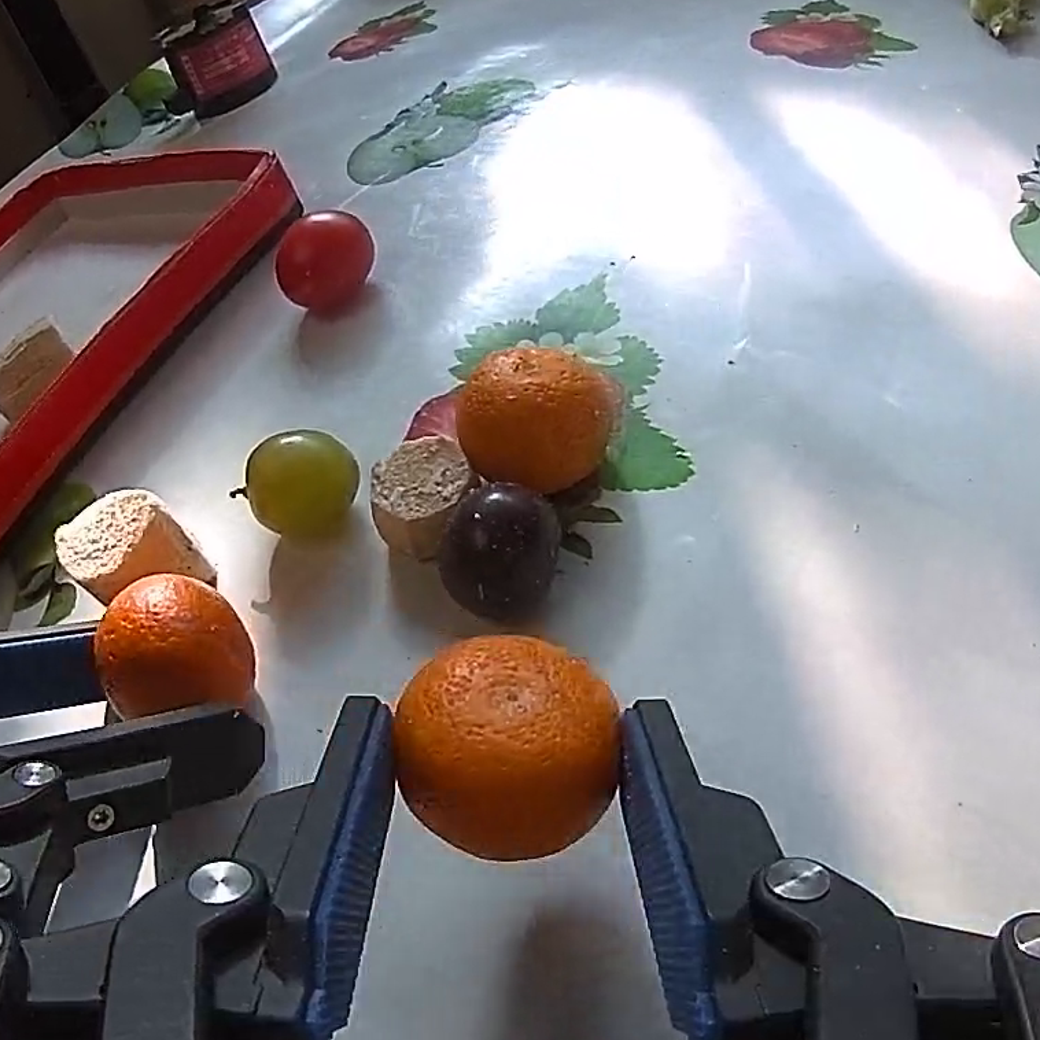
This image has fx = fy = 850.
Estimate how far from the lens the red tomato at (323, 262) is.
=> 25.5 centimeters
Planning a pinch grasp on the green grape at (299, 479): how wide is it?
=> 2.7 centimeters
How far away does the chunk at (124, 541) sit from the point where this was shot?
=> 18.5 centimeters
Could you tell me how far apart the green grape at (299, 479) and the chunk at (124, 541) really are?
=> 4.5 centimeters
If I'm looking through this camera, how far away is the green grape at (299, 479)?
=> 19.6 centimeters
